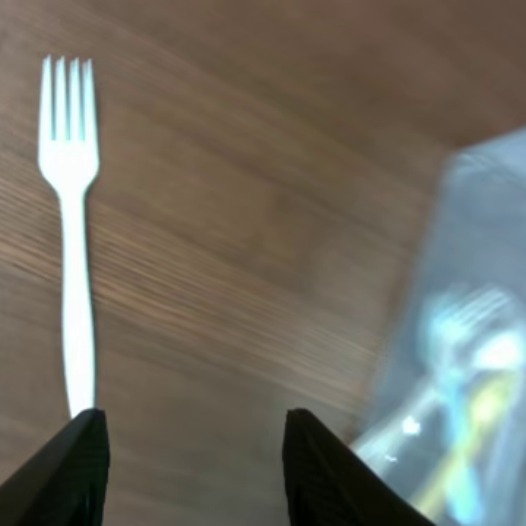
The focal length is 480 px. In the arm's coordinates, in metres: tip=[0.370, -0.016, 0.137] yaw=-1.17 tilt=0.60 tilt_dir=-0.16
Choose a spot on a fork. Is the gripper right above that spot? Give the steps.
Fork: at (69, 148)
Where the gripper would land: (95, 342)
Gap right in the picture ~ -0.014 m
Gap up in the picture ~ 0.097 m
Picture right, in the arm's axes = (cos(yaw), sin(yaw)) = (cos(-1.17), sin(-1.17)) = (0.390, -0.921)
Picture up, in the arm's axes = (-sin(yaw), cos(yaw)) = (0.921, 0.390)
Move = gap right * picture right + gap up * picture up = -0.014 * (0.390, -0.921) + 0.097 * (0.921, 0.390) = (0.084, 0.051) m
Target = tip + move = (0.370, -0.016) + (0.084, 0.051) = (0.454, 0.035) m
Distance to move = sqrt(0.084**2 + 0.051**2) = 0.098 m
Lined up (within 0.02 m)? 0.098 >= 0.02, so no
